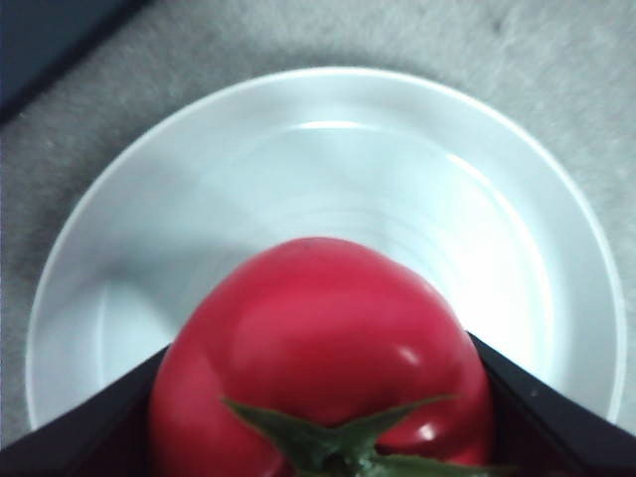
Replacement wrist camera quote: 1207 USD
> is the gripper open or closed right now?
Open, around the red object
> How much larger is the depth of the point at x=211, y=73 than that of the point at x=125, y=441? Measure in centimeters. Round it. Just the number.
6
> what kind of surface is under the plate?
It's a grey, speckled surface.
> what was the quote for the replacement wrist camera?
1207 USD
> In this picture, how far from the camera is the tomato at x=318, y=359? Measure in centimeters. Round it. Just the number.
7
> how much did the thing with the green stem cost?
Can't tell its cost from the photo.
